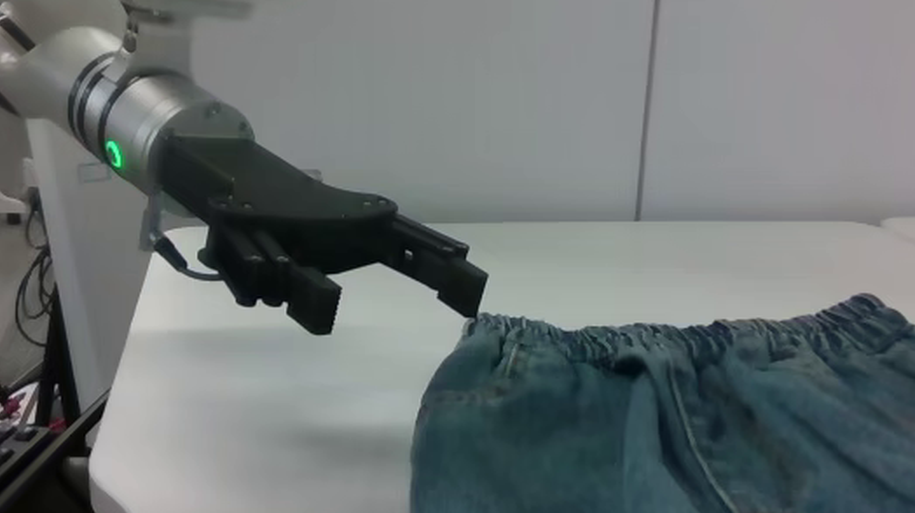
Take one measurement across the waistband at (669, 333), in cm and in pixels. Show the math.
Real size ≈ 20.0 cm
Edge pixels: (519, 341), (907, 321)
Apparent size = √((907 − 519)² + (341 − 321)²) = 389 px
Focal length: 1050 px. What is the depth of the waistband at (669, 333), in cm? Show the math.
Distance from the camera = focal length × real size ÷ apparent size = 1050 × 20.0 ÷ 389 = 54.0 cm
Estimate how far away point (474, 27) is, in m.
0.855
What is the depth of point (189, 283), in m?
0.729
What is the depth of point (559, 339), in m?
0.564
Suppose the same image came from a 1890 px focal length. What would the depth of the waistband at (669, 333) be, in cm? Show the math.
Distance from the camera = focal length × real size ÷ apparent size = 1890 × 20.0 ÷ 389 = 97.2 cm
